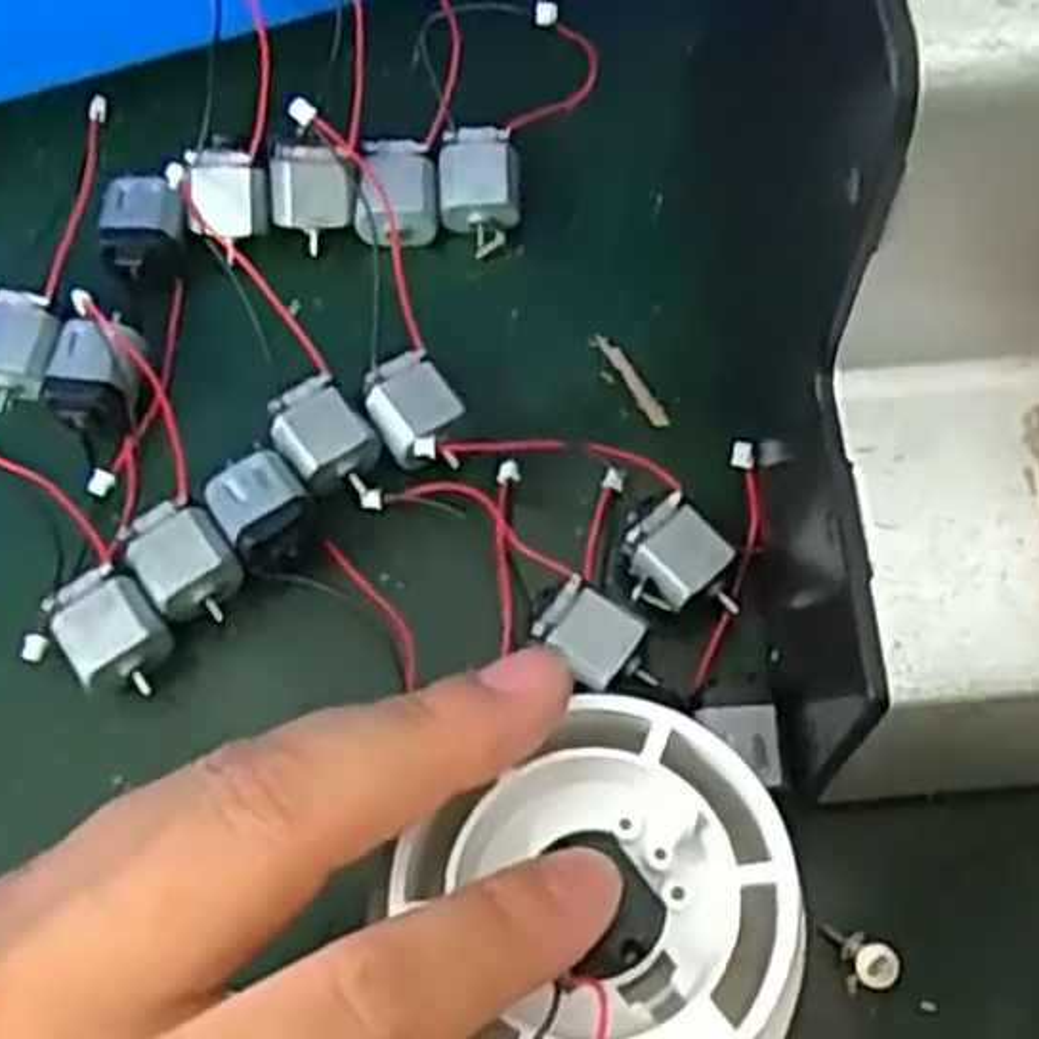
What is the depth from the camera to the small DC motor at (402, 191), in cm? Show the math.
Opposite edges: (402, 139), (402, 247)
Actual size across the view ~ 2.6 cm
Size in pixels = 247 - 139 = 108 px
Focal length ~ 1310 px
Distance from the camera = focal length * actual size / size in pixels = 1310 * 2.6 / 108 = 31.5 cm
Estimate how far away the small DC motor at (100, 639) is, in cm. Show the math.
Opposite edges: (73, 581), (149, 694)
Actual size across the view ~ 2.8 cm
Size in pixels = sqrt((149 - 73)**2 + (694 - 581)**2) = 136 px
Distance from the camera = focal length * actual size / size in pixels = 1310 * 2.8 / 136 = 27.0 cm
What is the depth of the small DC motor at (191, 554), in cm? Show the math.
Opposite edges: (147, 512), (222, 619)
Actual size across the view ~ 2.8 cm
Size in pixels = sqrt((222 - 147)**2 + (619 - 512)**2) = 131 px
Distance from the camera = focal length * actual size / size in pixels = 1310 * 2.8 / 131 = 28.0 cm
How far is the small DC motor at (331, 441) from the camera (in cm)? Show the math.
Opposite edges: (292, 387), (362, 473)
Actual size across the view ~ 2.4 cm
Size in pixels = sqrt((362 - 292)**2 + (473 - 387)**2) = 111 px
Distance from the camera = focal length * actual size / size in pixels = 1310 * 2.4 / 111 = 28.3 cm
